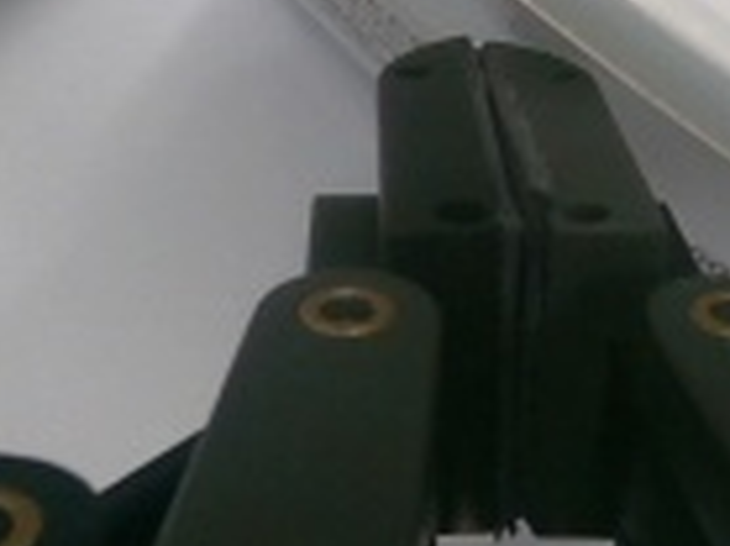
(1) How far from the camera would you say the point at (470, 160) is? A rough figure will do. Don't use digits.
Solution: Ninety-two millimetres.
(2) I'm trying to figure out how much farther back the point at (286, 170) is than the point at (464, 55). Any idea? A rough figure will do. Don't use digits.
Solution: Thirty-four millimetres.
(3) Determine whether the point at (291, 223) or the point at (275, 380) is closer to the camera.
Solution: The point at (275, 380).
(4) the depth at the point at (49, 291)? A rough figure will do. Don't use digits.
Solution: One hundred forty millimetres.
(5) How much distance separates the camera from the point at (365, 76)? A rough figure will do. Don't use digits.
Solution: One hundred forty-nine millimetres.
(6) How distant is the point at (49, 291) from the point at (365, 76)? A rough figure will do. Don't use digits.
Solution: Forty-eight millimetres.
(7) Distance, the point at (291, 223) to the point at (286, 170)? A rough figure will do. Don't use digits.
Solution: Seven millimetres.
(8) How far is it from the point at (275, 380) over to the point at (464, 55)? A rough figure will do. Don't use digits.
Solution: Fifty millimetres.
